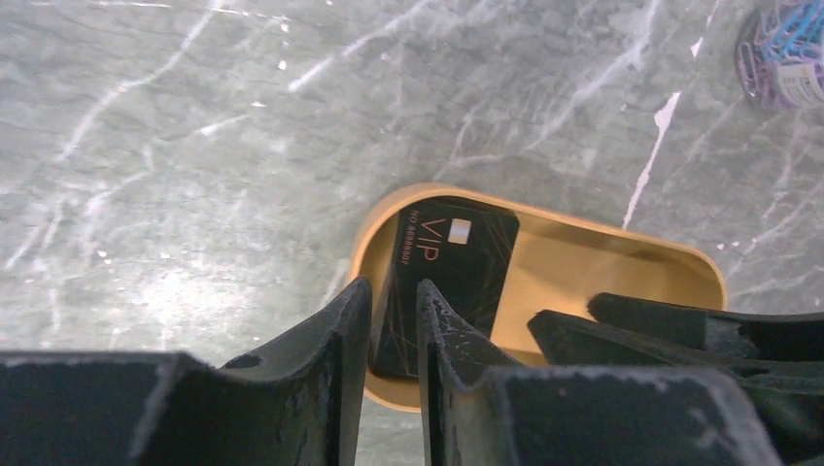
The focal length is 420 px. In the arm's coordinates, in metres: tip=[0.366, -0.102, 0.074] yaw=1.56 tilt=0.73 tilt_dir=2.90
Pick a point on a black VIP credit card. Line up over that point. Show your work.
Black VIP credit card: at (456, 232)
Spot straight below the gripper: (379, 257)
Gap right in the image ≈ 0.033 m
Gap up in the image ≈ 0.012 m
Image right, in the arm's axes = (cos(yaw), sin(yaw)) = (cos(1.56), sin(1.56)) = (0.011, 1.000)
Image up, in the arm's axes = (-sin(yaw), cos(yaw)) = (-1.000, 0.011)
Move = gap right * image right + gap up * image up = 0.033 * (0.011, 1.000) + 0.012 * (-1.000, 0.011) = (-0.012, 0.033) m
Goal = tip + move = (0.366, -0.102) + (-0.012, 0.033) = (0.354, -0.069) m
Length of the move = sqrt((-0.012)^2 + 0.033^2) = 0.035 m
Already lined up (within 0.02 m)? 0.035 >= 0.02, so no
